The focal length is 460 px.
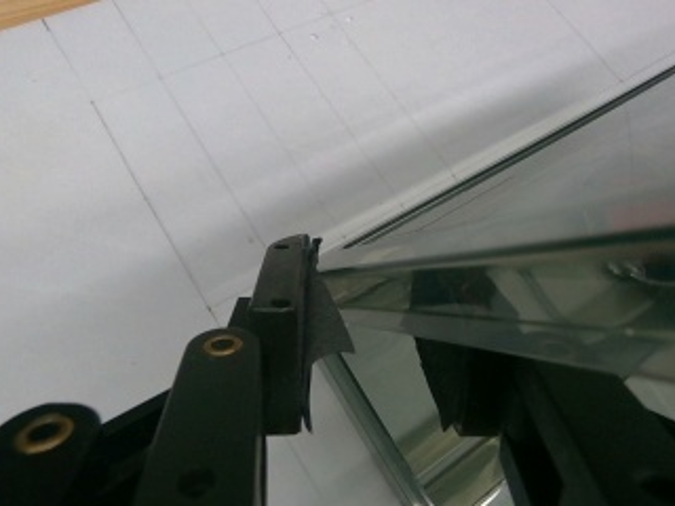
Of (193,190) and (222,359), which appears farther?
(193,190)

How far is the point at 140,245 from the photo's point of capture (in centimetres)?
17.0

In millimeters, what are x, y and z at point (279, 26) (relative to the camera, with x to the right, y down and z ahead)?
(-28, -110, 219)

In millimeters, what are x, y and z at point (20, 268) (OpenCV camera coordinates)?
(-115, 6, 159)

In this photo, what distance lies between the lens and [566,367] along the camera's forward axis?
0.067 metres

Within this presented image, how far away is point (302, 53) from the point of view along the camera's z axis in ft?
0.707

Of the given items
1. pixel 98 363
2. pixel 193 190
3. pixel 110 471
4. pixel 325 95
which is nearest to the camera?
pixel 110 471

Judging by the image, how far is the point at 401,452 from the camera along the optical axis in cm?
16.2

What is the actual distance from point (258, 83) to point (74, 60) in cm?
8.0

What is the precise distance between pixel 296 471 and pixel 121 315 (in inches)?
3.24

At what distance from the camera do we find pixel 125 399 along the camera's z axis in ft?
0.495

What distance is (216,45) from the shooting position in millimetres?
208

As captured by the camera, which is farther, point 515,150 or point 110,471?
point 515,150

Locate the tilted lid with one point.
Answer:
(587, 199)

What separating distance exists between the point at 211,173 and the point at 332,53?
86 millimetres

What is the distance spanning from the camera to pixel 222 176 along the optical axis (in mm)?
186

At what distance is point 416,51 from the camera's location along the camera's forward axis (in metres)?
0.230
